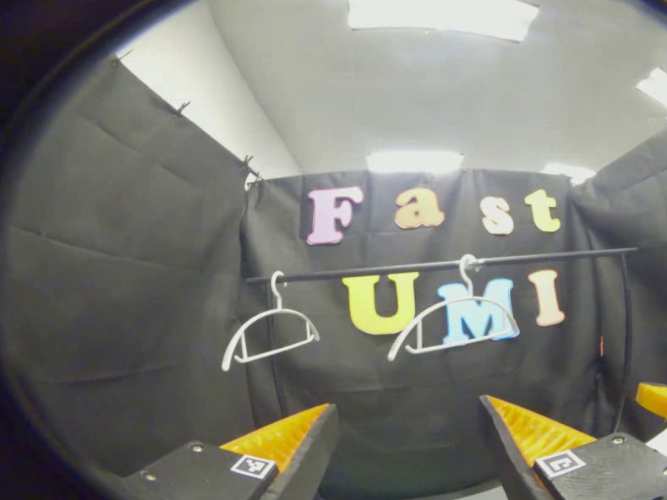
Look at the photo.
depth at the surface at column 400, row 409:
20 inches
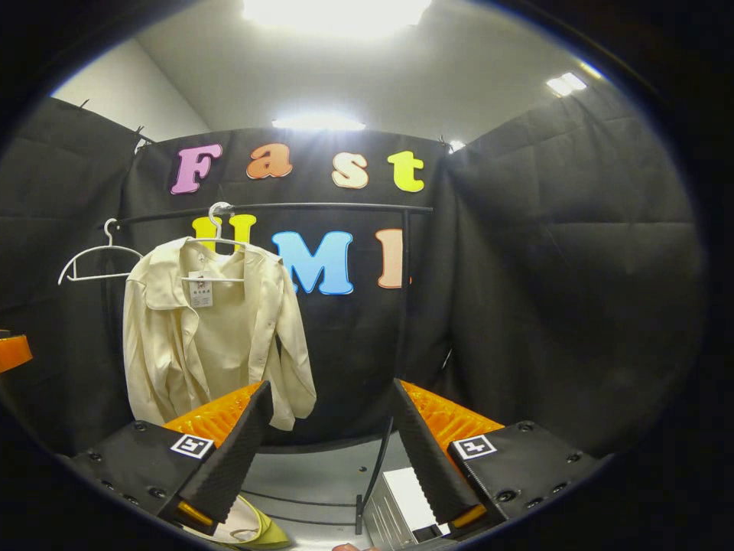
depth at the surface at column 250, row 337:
20 inches
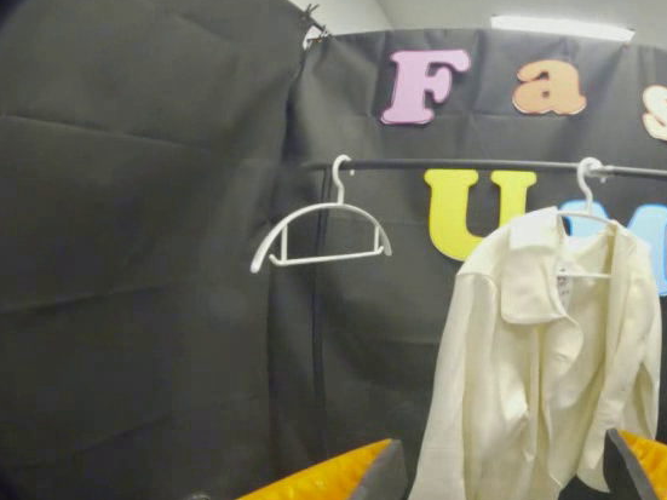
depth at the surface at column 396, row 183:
47 inches
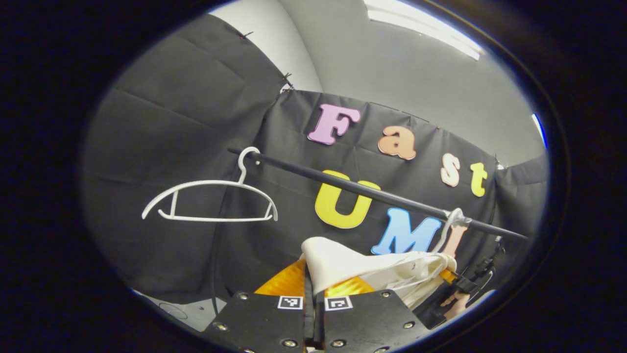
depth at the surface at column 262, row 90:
36 inches
